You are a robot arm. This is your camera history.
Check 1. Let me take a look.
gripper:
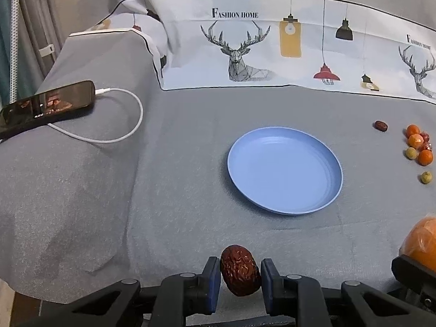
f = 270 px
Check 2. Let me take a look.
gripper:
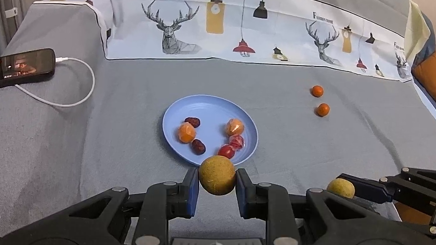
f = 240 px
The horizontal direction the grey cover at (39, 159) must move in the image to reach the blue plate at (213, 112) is right.
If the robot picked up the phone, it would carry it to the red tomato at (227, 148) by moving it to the right in the frame.
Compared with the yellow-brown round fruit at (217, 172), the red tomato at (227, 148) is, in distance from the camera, farther.
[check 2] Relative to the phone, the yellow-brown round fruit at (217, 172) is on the right in the image.
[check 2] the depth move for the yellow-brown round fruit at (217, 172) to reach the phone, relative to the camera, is farther
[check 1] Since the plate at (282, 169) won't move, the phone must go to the right in the image to meet it.
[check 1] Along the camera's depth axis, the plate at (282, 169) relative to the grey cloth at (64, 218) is farther.
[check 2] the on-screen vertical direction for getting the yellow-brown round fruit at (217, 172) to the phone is up
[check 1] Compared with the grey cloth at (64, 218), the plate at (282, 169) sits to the right in the photo.
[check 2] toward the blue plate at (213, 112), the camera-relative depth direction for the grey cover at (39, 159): farther
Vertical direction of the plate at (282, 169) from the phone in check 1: down
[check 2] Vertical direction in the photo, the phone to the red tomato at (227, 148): down.
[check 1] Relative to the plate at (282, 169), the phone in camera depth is closer.
